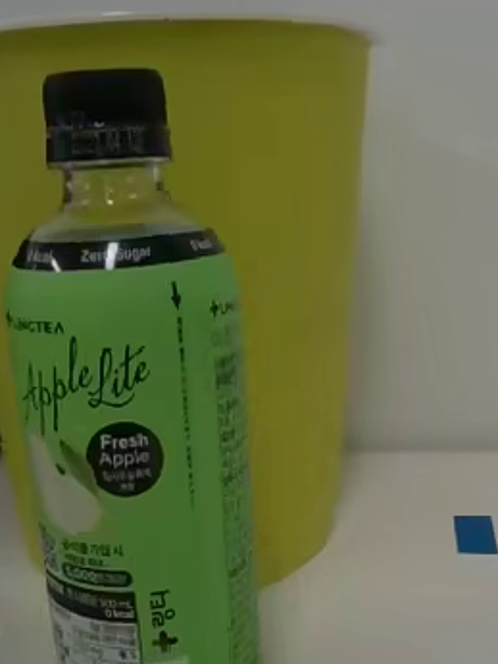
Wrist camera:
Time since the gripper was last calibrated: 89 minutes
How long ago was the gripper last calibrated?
The gripper was last calibrated 89 minutes ago.
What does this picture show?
It shows a plastic drink bottle with a green label and a black cap standing in front of a yellow-green container.
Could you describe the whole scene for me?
A green-labelled bottle of Apple Lite drink stands in the foreground on a pale surface, with a large yellow-green bin-like container right behind it. The background is a plain, light-coloured wall. A small blue patch lies on the surface off to the right.
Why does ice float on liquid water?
Ice floats because water expands as it freezes, making ice less dense than liquid water.
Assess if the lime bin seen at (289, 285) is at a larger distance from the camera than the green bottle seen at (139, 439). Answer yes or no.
yes
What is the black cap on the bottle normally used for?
Sealing the bottle
